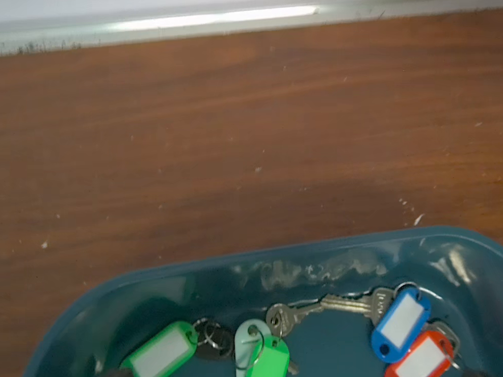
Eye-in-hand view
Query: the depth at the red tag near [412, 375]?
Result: Somewhere near 8.0 in.
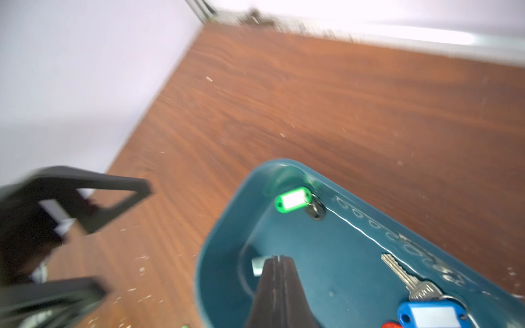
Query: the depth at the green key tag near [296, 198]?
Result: Somewhere near 8.7 in.
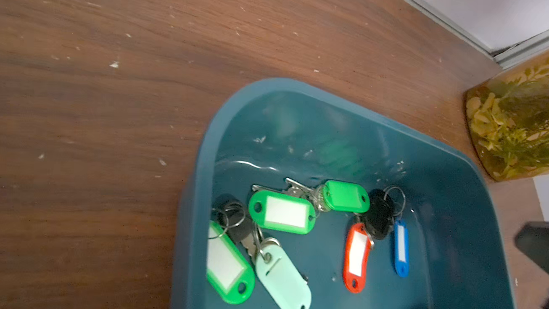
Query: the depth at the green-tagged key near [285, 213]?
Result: Somewhere near 7.2 in.
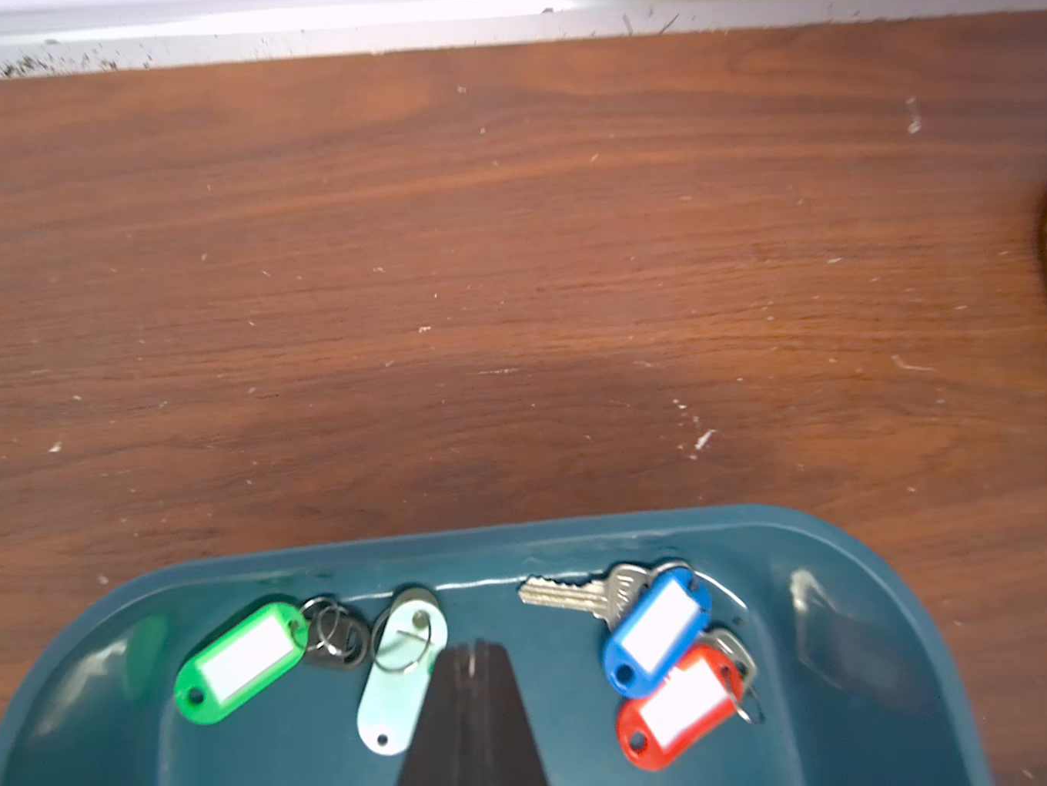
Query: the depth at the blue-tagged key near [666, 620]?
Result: Somewhere near 7.2 in.
